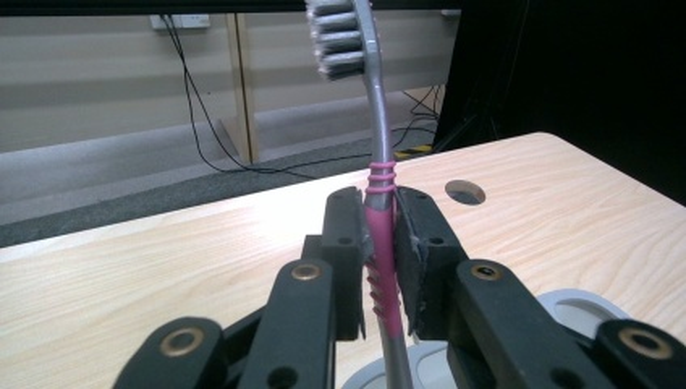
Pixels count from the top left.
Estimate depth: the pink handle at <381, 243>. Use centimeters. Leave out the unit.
9.7
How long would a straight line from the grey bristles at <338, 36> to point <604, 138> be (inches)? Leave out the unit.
51.1
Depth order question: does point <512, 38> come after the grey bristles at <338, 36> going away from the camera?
Yes.
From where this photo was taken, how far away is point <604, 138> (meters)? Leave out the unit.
1.088
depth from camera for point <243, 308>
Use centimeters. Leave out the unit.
28.3
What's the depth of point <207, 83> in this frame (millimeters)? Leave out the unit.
1241
